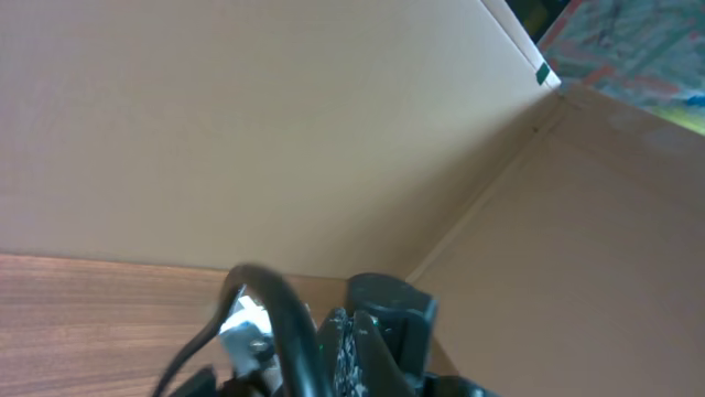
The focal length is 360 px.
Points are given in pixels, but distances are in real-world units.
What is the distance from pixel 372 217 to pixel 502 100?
1.380 ft

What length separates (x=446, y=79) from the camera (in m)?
0.737

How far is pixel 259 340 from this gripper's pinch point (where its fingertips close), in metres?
0.140

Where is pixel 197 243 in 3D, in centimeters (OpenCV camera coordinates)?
(-31.2, 8.8, 71.4)

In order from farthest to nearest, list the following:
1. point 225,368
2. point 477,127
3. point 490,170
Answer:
point 490,170 → point 477,127 → point 225,368

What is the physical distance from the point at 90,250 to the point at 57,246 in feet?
0.152

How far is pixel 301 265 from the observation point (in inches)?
35.44

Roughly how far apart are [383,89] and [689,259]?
681 mm

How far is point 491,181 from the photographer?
102.4 cm

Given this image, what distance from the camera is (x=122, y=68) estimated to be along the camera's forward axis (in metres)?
0.476

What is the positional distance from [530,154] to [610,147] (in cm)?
18.1

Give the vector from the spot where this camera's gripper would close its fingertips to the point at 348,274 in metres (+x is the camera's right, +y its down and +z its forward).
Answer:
(-0.012, 0.177, 0.918)

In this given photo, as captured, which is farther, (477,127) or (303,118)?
(477,127)

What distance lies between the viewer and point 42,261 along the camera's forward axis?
1.896 ft

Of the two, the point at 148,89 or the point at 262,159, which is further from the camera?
the point at 262,159

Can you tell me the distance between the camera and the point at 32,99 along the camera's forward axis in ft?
1.488

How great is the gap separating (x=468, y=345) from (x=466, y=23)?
799 mm

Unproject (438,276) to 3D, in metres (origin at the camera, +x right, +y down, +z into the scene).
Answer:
(0.260, 0.233, 1.083)

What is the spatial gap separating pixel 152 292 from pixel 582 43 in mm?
2786

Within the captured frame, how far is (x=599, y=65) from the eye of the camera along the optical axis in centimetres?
221.6

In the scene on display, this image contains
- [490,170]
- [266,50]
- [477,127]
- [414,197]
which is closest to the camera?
[266,50]

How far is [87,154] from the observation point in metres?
0.522

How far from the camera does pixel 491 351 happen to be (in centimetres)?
92.5

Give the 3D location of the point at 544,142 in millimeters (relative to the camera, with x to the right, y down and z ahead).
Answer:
(504, -149, 934)

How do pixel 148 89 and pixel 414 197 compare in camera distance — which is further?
pixel 414 197

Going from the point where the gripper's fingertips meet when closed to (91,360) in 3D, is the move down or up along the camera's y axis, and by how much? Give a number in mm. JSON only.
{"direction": "down", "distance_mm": 197}

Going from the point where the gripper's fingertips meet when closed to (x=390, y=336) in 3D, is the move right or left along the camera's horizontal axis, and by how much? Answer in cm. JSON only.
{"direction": "right", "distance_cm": 2.7}
